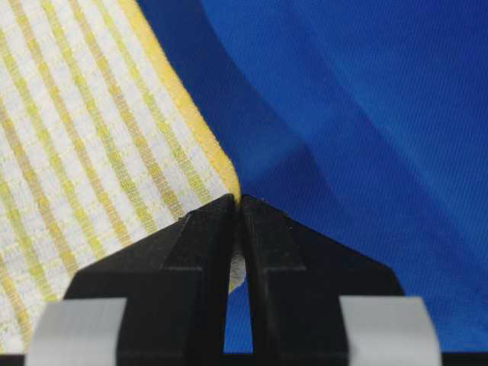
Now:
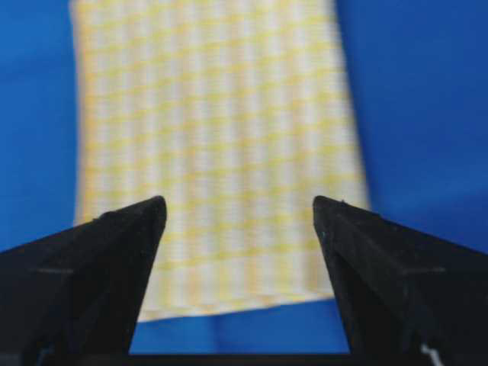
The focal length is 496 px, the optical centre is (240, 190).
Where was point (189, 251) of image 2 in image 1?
out of view
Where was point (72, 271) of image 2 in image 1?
on the gripper
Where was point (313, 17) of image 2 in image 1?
out of view
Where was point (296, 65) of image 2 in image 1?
out of view
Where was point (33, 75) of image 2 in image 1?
out of view
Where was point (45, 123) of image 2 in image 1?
out of view
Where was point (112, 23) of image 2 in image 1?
out of view
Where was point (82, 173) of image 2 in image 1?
out of view
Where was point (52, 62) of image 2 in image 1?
out of view
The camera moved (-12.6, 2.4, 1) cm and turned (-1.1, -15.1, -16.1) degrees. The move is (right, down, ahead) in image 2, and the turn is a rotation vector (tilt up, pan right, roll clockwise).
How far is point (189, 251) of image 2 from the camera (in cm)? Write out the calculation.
In image 1: out of view, so can't triangulate
Depth by eye ~ 23.2 cm
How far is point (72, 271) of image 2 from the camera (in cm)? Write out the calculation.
In image 1: it moves with the camera, so can't triangulate
Depth by eye ~ 8.9 cm
